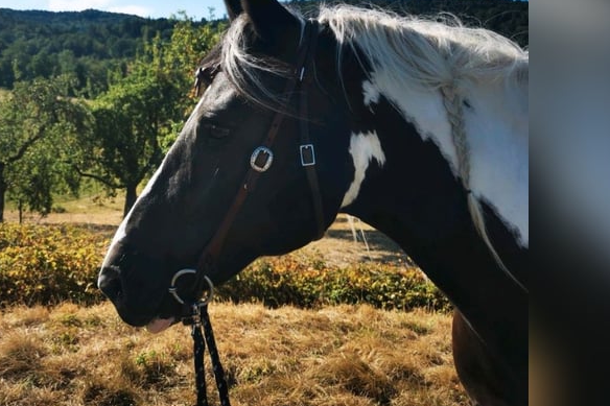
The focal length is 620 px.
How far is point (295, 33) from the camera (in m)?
1.12
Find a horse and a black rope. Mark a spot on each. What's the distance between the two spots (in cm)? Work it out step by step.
Horse: pixel (354, 160), depth ≈ 110.9 cm
Black rope: pixel (198, 360), depth ≈ 120.4 cm
Gap in the image plane ≈ 47.9 cm
Depth gap = 120.4 - 110.9 = 9.5 cm
Straight-line distance = √(gap in the image plane² + depth gap²) = √(47.9² + 9.5²) = 48.8 cm
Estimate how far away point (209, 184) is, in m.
1.12
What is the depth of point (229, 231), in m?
1.14
